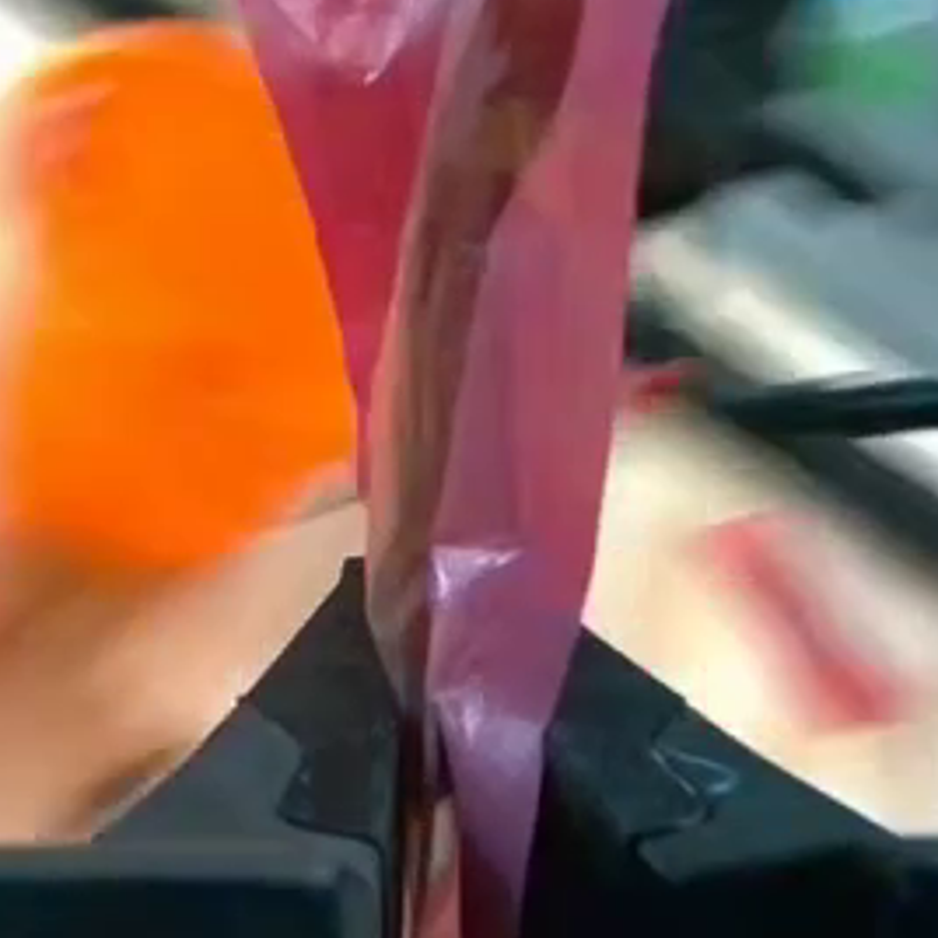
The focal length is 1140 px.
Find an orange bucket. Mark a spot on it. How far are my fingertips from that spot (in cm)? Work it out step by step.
Where the fingertips would meet: at (430, 609), depth ≈ 11.0 cm
Orange bucket: at (131, 498), depth ≈ 34.2 cm
Ahead = object depth - fingertip depth = 34.2 - 11.0 = 23.2 cm
Right of the fingertips ≈ -6.8 cm
Down from the fingertips ≈ 0.7 cm
Total distance = sqrt(ahead^2 + right^2 + down^2) = sqrt(23.2^2 + (-6.8)^2 + 0.7^2) = 24.2 cm
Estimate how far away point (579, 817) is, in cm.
6.4
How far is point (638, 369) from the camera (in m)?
0.62
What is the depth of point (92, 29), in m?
0.60
